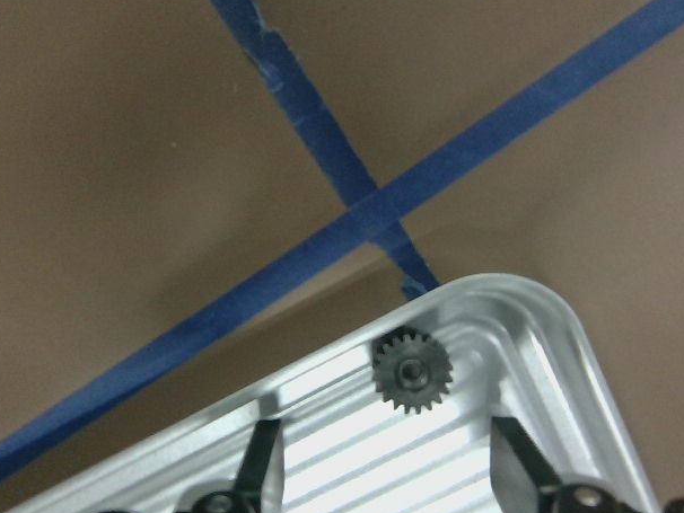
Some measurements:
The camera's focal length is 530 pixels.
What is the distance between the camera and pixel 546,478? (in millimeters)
117mm
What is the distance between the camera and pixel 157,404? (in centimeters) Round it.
15cm
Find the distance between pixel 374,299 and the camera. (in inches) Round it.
6in
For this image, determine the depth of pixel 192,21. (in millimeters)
128mm
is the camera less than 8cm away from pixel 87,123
no
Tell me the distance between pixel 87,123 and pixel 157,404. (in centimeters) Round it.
8cm
